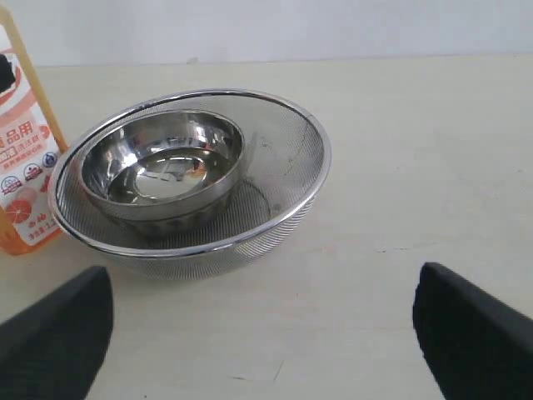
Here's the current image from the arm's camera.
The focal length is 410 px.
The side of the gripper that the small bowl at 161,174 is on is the left.
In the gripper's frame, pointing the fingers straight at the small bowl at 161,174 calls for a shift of 9.0 centimeters to the left and 5.1 centimeters down.
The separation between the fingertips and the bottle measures 28.8 centimeters.
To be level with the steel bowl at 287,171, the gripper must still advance 26.5 centimeters.
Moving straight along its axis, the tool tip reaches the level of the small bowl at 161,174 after 25.0 centimeters.
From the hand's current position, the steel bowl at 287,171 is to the right.
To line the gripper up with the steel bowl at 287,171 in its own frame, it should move 2.5 centimeters to the right and 5.4 centimeters down.
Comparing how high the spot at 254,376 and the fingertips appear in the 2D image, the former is lower.
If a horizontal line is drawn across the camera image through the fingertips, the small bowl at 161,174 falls above it.
